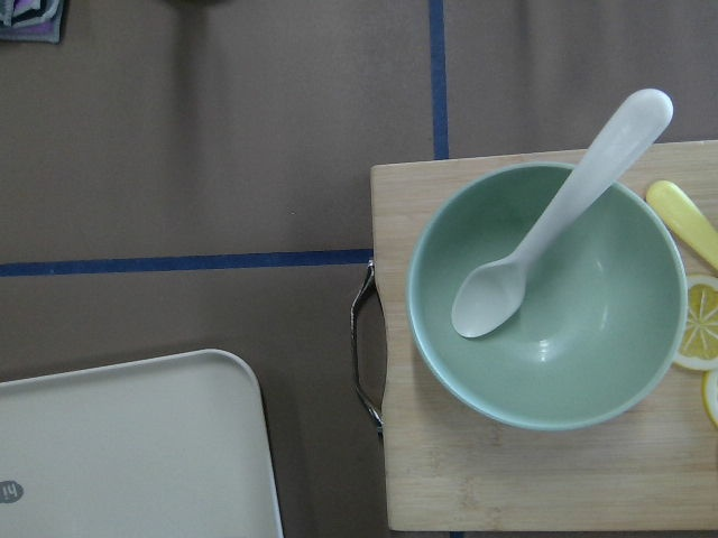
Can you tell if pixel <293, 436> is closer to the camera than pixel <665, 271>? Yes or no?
no
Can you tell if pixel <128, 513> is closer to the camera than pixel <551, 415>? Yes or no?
no
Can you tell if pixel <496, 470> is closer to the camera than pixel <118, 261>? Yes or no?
yes
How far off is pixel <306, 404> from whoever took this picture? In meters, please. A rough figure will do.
0.36 m
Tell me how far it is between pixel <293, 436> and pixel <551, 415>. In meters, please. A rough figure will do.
0.17 m
